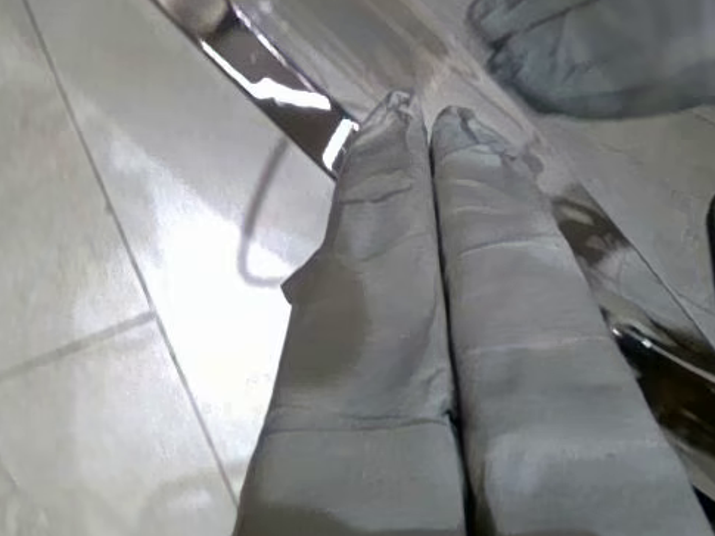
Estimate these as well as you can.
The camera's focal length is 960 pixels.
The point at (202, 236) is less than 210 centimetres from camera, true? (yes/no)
Yes

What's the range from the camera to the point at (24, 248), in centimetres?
89.4 centimetres

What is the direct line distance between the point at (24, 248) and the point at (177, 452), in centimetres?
24.3 centimetres

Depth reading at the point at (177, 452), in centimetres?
92.3 centimetres

